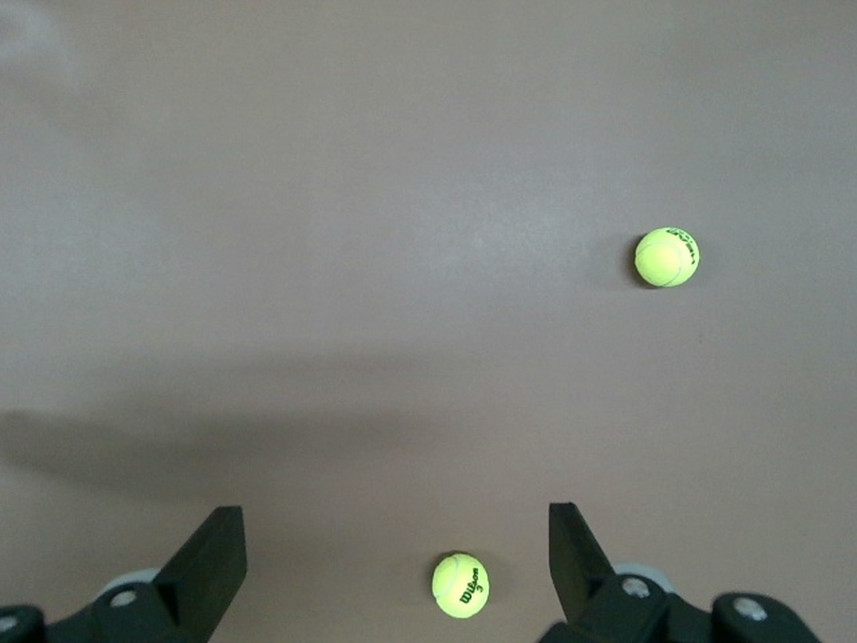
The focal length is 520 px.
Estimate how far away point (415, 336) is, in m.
0.628
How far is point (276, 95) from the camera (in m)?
0.604
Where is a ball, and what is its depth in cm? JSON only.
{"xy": [459, 582], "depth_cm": 59.6}
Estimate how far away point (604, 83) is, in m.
0.603
